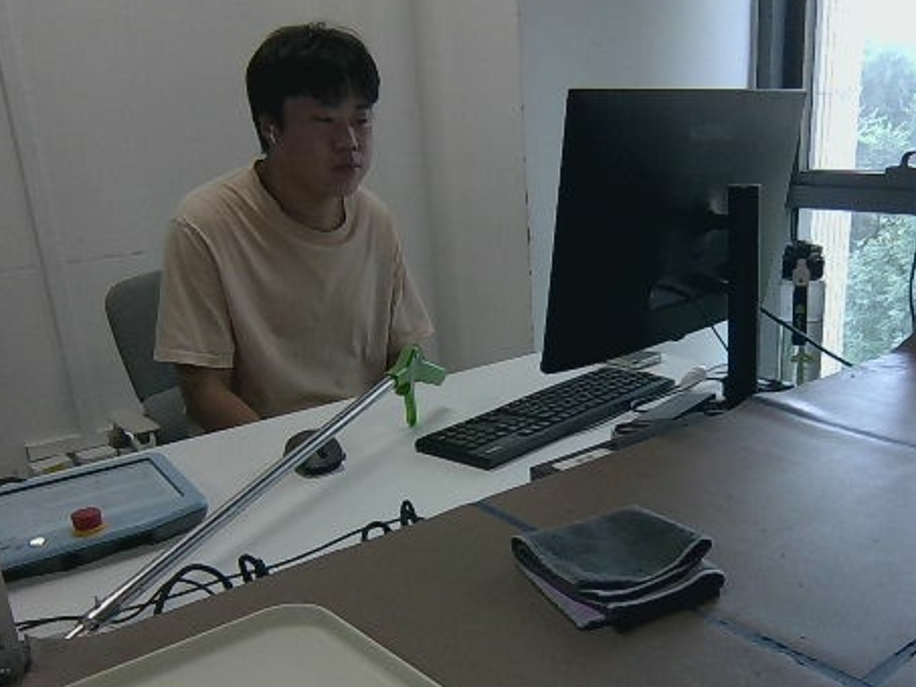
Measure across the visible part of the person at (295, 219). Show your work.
True span ≈ 36.1 cm
Edge pixels: (164, 247), (380, 202)
Span in pixels = √((380 - 164)² + (247 - 202)²) = 221 px
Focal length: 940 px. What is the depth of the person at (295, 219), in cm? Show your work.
Depth = focal length · true span / span in pixels = 940 · 36.1 / 221 = 153.5 cm
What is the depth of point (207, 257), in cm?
147.2
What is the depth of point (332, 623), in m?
0.65
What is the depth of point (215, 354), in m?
1.49
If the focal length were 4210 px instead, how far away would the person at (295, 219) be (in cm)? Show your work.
Depth = focal length · true span / span in pixels = 4210 · 36.1 / 221 = 687.7 cm
